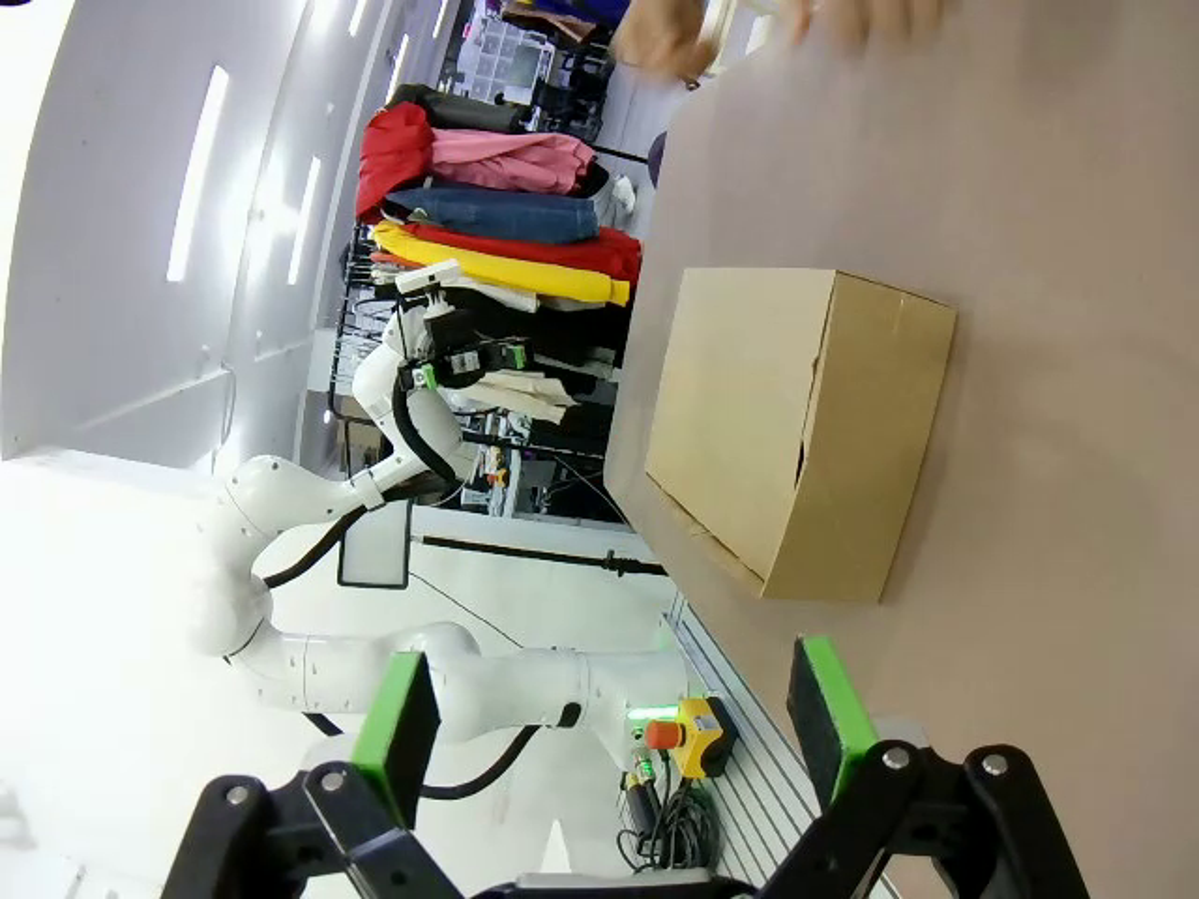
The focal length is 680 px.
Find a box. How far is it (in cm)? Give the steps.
Pixel: (800, 375)
Edges: (757, 578), (825, 269)
Size in pixels = sqrt((825 - 757)**2 + (578 - 269)**2) = 316 px
True size ~ 17.2 cm
Depth = focal length * true size / size in pixels = 680 * 17.2 / 316 = 37.0 cm
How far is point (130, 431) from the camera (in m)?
2.566
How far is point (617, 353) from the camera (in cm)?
207.1
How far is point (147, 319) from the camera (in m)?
2.534
